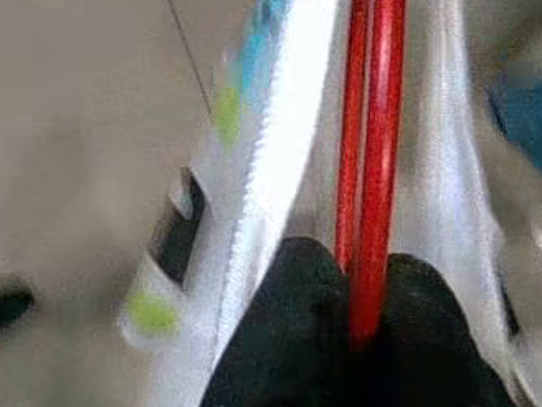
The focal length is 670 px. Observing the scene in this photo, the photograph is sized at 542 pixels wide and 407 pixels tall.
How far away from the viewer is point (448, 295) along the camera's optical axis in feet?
0.254

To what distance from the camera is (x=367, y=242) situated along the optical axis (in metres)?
0.073

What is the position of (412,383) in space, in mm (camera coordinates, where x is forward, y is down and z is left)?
(63, 17, -14)

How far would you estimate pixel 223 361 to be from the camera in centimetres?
7.0

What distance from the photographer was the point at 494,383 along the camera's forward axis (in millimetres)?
66

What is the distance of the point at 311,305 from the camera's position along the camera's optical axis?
0.072 metres

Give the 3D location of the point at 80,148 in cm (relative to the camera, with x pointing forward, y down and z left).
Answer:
(90.9, -7.2, 25.3)

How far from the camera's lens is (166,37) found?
0.992m

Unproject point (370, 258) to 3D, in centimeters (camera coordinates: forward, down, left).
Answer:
(7.2, 0.6, -1.1)

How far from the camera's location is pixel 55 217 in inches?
34.25

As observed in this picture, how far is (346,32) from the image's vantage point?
0.114 metres

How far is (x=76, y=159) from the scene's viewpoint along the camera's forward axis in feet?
2.957
